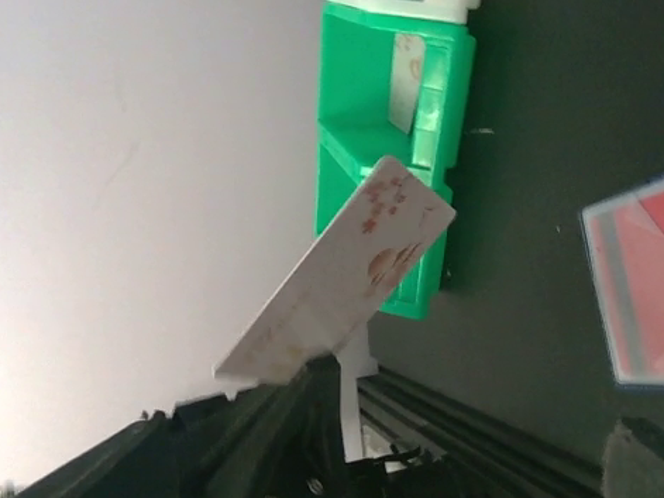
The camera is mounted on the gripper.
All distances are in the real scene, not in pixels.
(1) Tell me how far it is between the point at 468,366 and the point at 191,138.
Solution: 47.9 cm
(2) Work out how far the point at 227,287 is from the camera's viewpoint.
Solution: 74.6 cm
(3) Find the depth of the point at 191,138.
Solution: 74.3 cm
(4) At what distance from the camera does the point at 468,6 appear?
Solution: 37.0 cm
